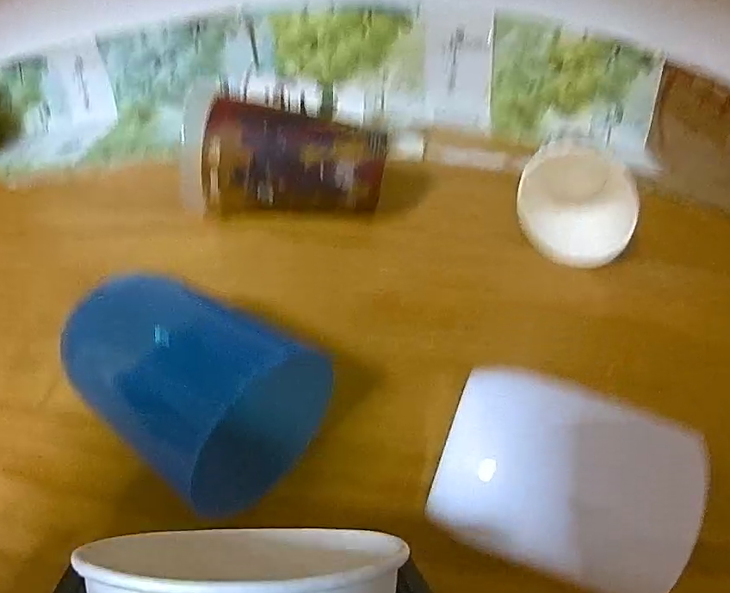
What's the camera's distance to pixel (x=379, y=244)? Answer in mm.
roughly 314 mm

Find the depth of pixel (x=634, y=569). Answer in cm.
roughly 13.7 cm

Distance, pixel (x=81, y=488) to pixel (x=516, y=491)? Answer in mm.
roughly 172 mm

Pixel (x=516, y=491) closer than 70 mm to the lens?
no

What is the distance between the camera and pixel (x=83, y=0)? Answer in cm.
roughly 40.8 cm

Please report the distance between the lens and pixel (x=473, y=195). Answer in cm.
roughly 36.1 cm

